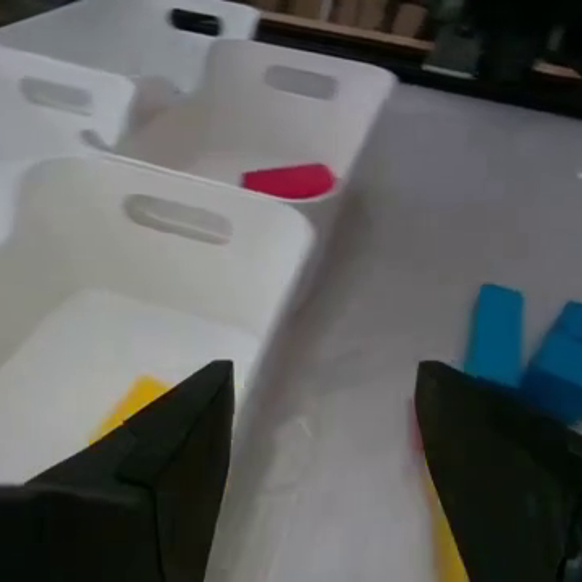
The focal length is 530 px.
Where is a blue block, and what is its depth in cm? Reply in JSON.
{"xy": [492, 354], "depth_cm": 26.5}
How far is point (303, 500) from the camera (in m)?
0.219
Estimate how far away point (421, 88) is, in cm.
56.4
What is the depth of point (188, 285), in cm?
27.1
